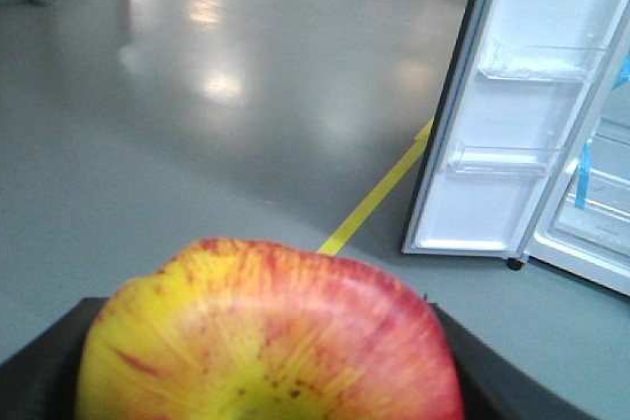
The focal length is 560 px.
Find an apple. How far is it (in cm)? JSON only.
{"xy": [275, 357], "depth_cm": 8.6}
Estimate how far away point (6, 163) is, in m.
2.10
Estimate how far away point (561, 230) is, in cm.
178.7
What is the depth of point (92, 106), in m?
2.48
